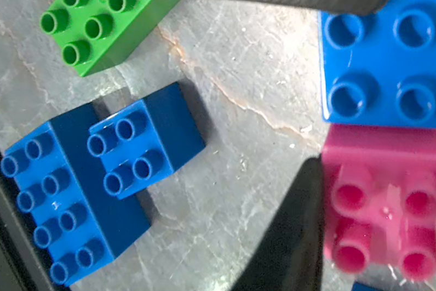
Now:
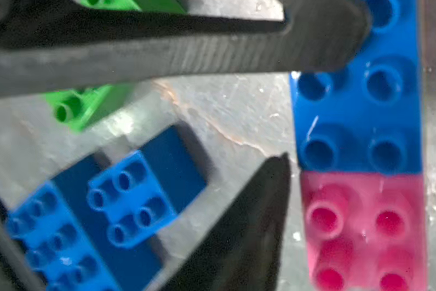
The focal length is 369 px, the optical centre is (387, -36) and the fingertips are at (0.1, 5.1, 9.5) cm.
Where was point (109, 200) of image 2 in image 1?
[108, 147]
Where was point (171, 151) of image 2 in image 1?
[173, 106]
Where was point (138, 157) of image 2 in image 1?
[141, 106]
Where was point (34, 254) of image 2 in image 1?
[26, 194]
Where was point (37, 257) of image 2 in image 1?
[28, 198]
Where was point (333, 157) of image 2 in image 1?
[359, 106]
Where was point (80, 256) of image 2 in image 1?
[71, 202]
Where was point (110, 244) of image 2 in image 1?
[104, 192]
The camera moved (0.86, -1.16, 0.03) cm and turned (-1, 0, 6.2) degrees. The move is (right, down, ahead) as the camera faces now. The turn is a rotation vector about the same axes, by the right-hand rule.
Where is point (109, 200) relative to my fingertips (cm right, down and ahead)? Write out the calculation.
Same point in image 1: (108, 147)
Lens distortion: small, but non-square pixels can throw off triangulation
Depth by eye ≈ 15.4 cm
Right of the camera ≈ -11.6 cm
Down from the camera ≈ 9.2 cm
Offset = (right, down, depth) - fingertips = (-11.6, 9.2, 15.4) - (0.1, 5.1, 9.5) = (-11.7, 4.1, 5.9) cm
Between the fingers? no
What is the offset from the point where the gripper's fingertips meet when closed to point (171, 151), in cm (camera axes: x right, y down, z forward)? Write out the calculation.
Same point in image 1: (173, 106)
Lens distortion: small, but non-square pixels can throw off triangulation
Depth by eye ≈ 16.3 cm
Right of the camera ≈ -9.6 cm
Down from the camera ≈ 7.7 cm
Offset = (right, down, depth) - fingertips = (-9.6, 7.7, 16.3) - (0.1, 5.1, 9.5) = (-9.7, 2.6, 6.8) cm
Between the fingers? no
